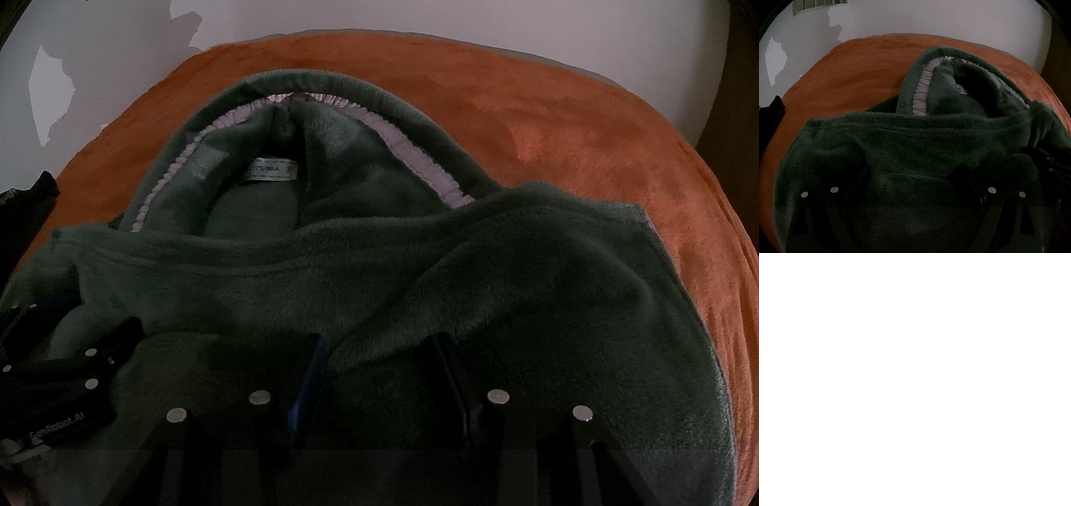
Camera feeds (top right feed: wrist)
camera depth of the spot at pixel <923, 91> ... 16 centimetres
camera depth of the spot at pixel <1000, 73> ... 19 centimetres
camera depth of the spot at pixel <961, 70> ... 21 centimetres
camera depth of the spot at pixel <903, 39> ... 50 centimetres
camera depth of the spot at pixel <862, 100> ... 22 centimetres
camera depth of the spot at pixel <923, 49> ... 39 centimetres
